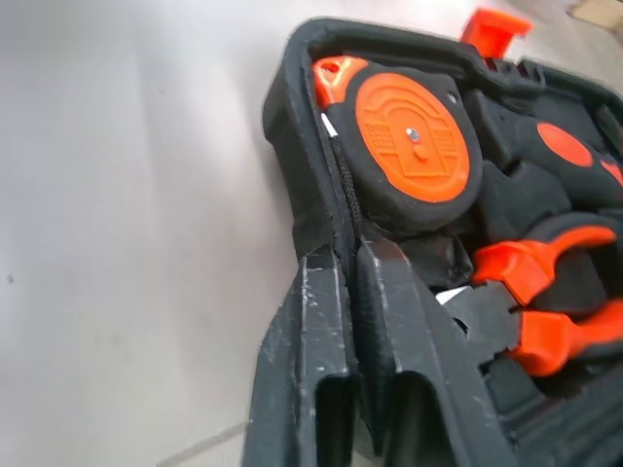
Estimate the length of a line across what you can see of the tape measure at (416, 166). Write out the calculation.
Physical size ≈ 5.0 cm
Endpoints: (374, 63), (441, 226)
Apparent size = sqrt((441 - 374)^2 + (226 - 63)^2) = 176 px
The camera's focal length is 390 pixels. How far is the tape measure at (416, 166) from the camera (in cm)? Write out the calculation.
Distance = focal length * physical size / apparent size = 390 * 5.0 / 176 = 11.1 cm
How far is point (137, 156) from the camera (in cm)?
11.5
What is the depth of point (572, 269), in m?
0.12
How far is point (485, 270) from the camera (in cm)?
10.7
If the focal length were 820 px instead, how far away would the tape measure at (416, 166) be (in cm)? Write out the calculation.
Distance = focal length * physical size / apparent size = 820 * 5.0 / 176 = 23.3 cm
